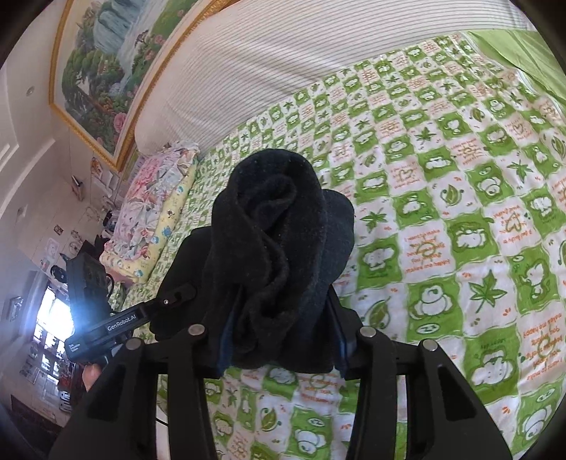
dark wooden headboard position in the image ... no dark wooden headboard in this image
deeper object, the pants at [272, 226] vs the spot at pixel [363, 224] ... spot at pixel [363, 224]
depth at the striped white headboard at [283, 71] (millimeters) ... 431
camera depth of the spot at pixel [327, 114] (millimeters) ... 385
